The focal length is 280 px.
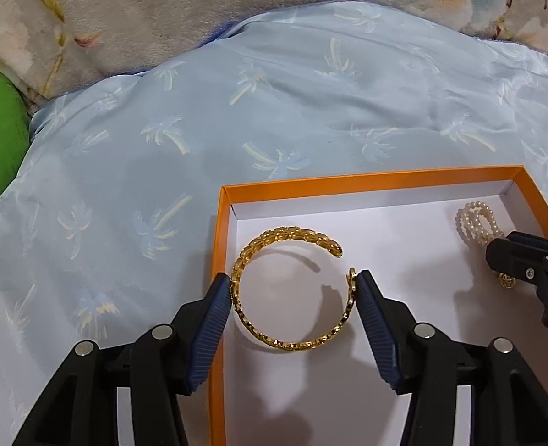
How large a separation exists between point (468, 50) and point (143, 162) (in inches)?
13.83

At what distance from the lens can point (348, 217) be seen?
16.6 cm

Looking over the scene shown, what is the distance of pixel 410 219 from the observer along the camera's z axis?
162 mm

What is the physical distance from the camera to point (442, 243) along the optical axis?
151 millimetres

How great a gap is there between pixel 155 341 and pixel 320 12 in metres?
0.32

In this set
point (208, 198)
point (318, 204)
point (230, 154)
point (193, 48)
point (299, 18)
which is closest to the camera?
point (318, 204)

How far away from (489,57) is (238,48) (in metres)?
0.30

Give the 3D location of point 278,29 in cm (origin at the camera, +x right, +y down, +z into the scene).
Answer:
(0.2, -19.6, 23.7)

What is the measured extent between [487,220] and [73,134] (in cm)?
36.3

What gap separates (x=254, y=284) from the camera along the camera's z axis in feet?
0.49

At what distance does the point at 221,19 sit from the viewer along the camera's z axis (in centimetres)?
25.5

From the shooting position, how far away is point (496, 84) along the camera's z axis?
0.19 meters

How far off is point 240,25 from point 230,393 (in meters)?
0.33

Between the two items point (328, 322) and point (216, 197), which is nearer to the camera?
point (328, 322)

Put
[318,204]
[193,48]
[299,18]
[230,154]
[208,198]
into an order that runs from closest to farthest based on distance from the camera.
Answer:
[318,204], [208,198], [230,154], [299,18], [193,48]

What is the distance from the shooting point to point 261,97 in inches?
8.91

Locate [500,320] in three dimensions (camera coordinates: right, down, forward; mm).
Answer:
(129, 60, 117)

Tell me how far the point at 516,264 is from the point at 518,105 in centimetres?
20.9

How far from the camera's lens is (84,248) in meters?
0.17

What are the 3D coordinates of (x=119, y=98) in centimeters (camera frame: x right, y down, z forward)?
(-17.4, -13.2, 25.5)

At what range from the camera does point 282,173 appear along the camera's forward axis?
0.20 m

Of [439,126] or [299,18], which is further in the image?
[299,18]
